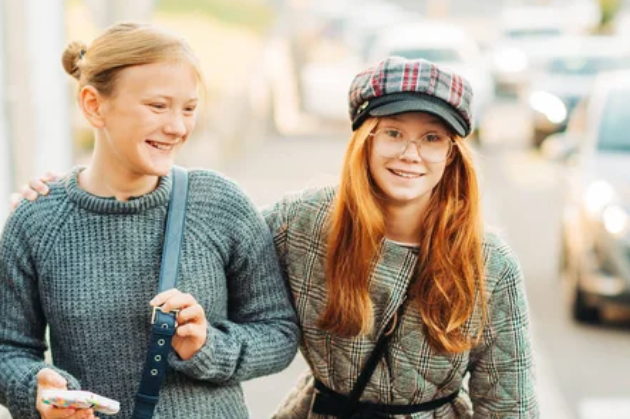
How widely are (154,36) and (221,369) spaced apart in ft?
2.24

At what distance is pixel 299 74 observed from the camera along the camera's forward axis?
1006 inches

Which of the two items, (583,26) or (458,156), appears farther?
(583,26)

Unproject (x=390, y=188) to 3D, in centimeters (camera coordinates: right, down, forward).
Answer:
(16, -5, 263)

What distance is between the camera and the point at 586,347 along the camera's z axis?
24.4 ft

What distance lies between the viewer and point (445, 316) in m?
2.61

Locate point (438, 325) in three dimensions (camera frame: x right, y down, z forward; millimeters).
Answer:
(268, 253, 2608)

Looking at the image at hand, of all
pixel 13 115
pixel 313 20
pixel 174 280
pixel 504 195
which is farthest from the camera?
pixel 313 20

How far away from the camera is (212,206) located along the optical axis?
99.2 inches

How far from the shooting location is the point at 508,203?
41.2 feet

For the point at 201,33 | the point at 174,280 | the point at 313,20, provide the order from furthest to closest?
the point at 313,20
the point at 201,33
the point at 174,280

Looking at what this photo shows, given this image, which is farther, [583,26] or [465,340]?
[583,26]

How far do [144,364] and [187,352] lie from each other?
0.29 feet

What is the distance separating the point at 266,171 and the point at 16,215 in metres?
12.3

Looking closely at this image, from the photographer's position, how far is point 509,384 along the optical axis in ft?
8.75

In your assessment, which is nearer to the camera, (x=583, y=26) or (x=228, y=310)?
(x=228, y=310)

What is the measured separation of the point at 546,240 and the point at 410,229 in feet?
26.8

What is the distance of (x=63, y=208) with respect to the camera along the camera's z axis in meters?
2.49

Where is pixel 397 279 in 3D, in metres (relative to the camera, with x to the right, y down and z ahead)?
(0.18, 0.15, 2.65)

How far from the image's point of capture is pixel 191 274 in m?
2.46

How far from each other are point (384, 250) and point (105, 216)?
24.5 inches

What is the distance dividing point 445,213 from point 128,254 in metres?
0.69

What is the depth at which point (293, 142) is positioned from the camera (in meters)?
18.2
